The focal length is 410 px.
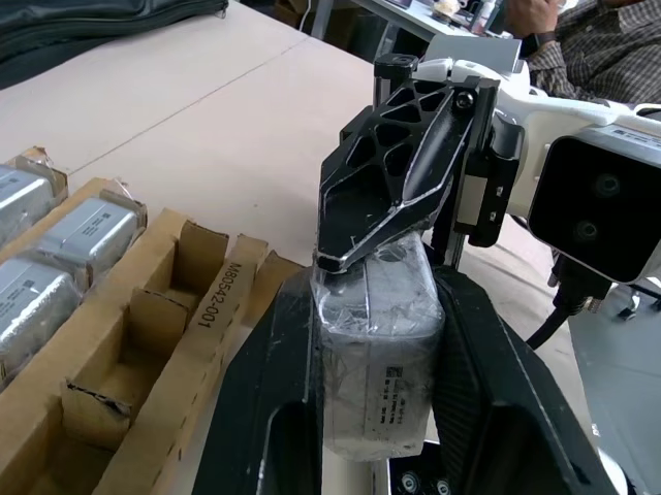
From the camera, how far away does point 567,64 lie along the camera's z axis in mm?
903

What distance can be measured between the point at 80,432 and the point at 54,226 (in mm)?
88

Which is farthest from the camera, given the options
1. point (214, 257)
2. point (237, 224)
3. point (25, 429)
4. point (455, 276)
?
point (237, 224)

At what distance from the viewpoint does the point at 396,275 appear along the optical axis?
81mm

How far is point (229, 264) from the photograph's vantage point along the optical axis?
8.26 inches

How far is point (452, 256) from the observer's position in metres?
0.152

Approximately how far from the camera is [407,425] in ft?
0.278

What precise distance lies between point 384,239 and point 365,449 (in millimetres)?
47

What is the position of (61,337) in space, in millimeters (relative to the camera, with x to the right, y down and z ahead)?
(-101, 33, 153)

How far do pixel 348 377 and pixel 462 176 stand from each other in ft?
0.261

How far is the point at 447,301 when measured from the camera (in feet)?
0.255

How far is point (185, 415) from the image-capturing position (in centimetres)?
15.2

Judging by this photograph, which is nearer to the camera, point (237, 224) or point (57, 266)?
point (57, 266)

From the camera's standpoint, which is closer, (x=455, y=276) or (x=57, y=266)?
(x=455, y=276)

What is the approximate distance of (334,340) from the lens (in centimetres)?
7.4

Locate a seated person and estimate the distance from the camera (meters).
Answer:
(604,53), 0.859 meters

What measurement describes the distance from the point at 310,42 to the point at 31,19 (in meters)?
0.391

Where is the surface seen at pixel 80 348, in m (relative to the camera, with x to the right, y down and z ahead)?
(-0.094, 0.037, 0.152)
